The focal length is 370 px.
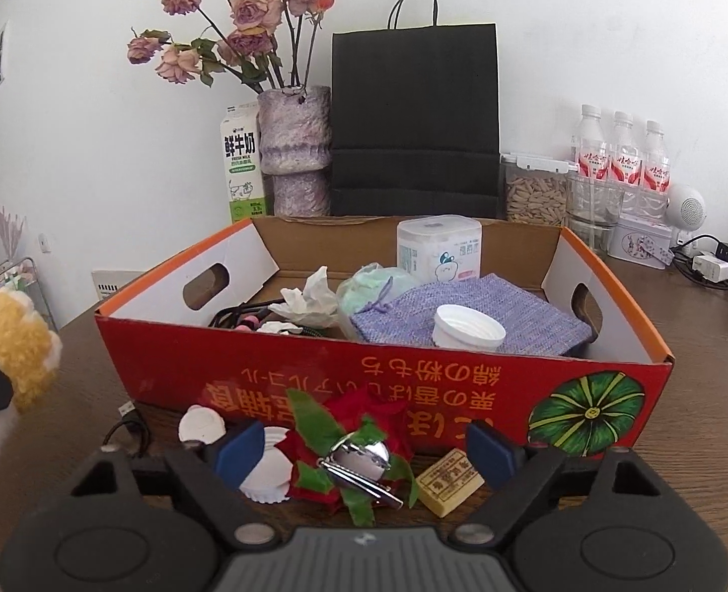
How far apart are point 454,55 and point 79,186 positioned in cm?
114.4

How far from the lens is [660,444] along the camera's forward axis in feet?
0.53

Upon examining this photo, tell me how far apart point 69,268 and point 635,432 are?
5.213 ft

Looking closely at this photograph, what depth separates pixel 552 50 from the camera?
18.27 inches

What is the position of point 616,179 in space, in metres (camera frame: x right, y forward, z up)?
(0.399, 0.478, 0.197)

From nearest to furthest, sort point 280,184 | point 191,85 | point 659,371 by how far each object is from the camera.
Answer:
1. point 659,371
2. point 280,184
3. point 191,85

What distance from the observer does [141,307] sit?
9.14 inches

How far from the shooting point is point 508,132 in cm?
55.3

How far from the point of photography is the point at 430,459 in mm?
178

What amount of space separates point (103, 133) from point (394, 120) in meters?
0.86

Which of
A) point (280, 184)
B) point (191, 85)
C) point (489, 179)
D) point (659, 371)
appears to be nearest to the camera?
point (659, 371)

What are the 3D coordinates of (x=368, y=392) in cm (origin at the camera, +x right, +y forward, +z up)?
(0.2, 15.3, -4.0)

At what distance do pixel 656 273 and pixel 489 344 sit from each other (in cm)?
41.2

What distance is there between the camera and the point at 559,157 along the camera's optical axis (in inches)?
21.27

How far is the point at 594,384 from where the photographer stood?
0.446 ft

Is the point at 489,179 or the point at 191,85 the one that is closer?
the point at 489,179

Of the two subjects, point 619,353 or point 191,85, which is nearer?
point 619,353

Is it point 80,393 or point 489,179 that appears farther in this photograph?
point 489,179

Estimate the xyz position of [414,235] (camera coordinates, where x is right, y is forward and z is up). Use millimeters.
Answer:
(35, 258, 43)

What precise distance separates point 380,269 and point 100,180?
1064 millimetres

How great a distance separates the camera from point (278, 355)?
0.17 meters

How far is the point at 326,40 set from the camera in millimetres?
559

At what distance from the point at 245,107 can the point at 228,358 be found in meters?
0.60
